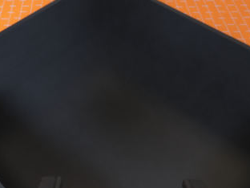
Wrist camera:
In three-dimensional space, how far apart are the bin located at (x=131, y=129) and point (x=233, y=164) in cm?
11.0cm

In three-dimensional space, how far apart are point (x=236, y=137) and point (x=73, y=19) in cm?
23.7cm

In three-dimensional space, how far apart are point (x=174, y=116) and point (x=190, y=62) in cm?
6.7cm

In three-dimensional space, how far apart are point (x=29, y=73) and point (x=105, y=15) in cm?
13.5cm

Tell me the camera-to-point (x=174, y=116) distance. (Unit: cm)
28.3cm

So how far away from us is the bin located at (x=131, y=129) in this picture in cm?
26.7cm

